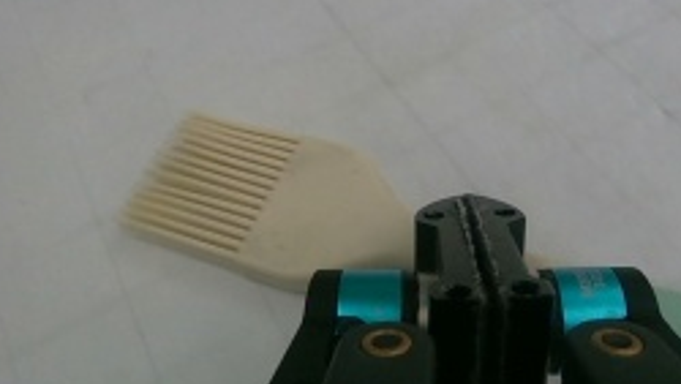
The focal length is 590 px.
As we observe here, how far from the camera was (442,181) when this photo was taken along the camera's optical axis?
126 mm

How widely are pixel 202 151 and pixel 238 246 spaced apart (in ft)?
0.092

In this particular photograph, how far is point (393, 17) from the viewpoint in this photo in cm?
15.7

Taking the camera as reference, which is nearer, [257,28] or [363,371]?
[363,371]

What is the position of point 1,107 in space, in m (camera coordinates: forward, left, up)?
(0.159, 0.085, 0.021)

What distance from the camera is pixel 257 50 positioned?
15.7cm

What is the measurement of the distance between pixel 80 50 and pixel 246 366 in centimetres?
10.3

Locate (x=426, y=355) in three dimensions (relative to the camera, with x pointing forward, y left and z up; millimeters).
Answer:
(64, -10, -18)

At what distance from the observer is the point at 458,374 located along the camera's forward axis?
0.237 ft

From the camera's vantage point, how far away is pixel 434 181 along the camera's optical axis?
12.6cm

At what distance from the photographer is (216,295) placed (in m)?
0.119

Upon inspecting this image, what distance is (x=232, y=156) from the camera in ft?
0.452

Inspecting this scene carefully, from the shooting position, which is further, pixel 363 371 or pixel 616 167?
pixel 616 167

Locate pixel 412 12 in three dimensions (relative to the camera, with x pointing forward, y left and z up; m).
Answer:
(0.156, -0.019, 0.047)

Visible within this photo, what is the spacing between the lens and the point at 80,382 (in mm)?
114

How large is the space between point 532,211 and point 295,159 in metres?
0.053

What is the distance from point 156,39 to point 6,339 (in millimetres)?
83

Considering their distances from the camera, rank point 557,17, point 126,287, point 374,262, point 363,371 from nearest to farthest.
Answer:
point 363,371, point 374,262, point 126,287, point 557,17

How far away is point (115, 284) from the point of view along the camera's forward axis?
0.409ft

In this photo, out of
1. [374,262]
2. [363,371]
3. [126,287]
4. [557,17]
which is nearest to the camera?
[363,371]

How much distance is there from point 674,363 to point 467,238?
0.111ft

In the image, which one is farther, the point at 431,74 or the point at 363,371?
the point at 431,74

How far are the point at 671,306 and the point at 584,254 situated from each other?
1.8 cm
